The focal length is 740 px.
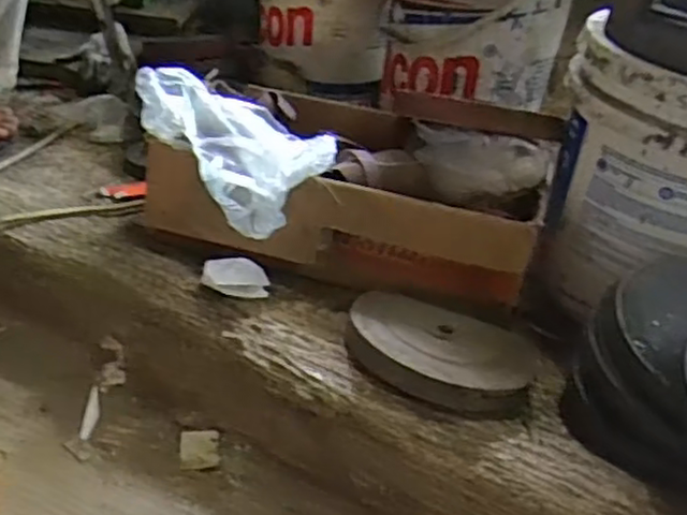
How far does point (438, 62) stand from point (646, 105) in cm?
44.1

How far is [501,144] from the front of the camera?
0.910 metres

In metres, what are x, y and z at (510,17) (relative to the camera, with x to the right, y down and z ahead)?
(0.252, -0.363, 1.123)

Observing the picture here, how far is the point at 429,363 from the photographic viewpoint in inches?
29.56

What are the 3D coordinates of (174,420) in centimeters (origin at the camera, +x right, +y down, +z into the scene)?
(-18.8, 18.1, 81.7)

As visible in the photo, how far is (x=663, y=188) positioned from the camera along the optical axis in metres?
0.819

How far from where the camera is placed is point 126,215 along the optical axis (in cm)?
106.3

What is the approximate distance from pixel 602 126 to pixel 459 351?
301mm

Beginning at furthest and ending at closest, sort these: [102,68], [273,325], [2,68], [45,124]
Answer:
[102,68] → [45,124] → [2,68] → [273,325]

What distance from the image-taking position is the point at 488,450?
27.94 inches

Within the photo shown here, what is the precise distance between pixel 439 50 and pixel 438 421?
644 millimetres

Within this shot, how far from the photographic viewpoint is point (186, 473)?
2.505ft

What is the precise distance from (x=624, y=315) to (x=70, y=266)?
25.28 inches

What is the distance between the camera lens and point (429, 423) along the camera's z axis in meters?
0.730

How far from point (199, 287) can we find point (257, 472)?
0.226 metres

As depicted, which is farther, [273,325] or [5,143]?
[5,143]

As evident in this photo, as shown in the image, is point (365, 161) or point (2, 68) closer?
point (365, 161)

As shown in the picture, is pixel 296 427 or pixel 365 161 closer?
pixel 296 427

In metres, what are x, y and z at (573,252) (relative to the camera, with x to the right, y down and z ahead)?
(0.294, -0.006, 0.950)

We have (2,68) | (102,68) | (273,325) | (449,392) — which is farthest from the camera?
(102,68)

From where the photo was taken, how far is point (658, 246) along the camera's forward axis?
845 mm

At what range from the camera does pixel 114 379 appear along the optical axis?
0.857 m

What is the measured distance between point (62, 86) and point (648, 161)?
1069 millimetres
